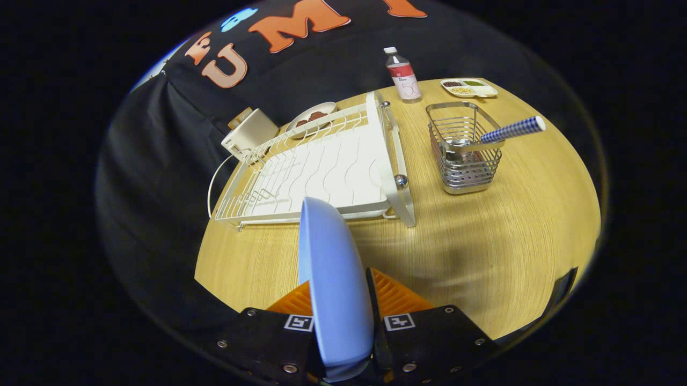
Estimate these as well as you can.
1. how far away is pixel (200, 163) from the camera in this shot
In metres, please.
0.703 metres
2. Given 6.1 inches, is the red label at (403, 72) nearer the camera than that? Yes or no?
No
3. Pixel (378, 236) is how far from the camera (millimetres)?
229 millimetres
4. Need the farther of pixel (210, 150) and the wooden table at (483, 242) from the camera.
Pixel (210, 150)
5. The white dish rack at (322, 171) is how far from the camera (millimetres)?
337 millimetres
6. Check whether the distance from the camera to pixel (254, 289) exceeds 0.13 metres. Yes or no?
Yes
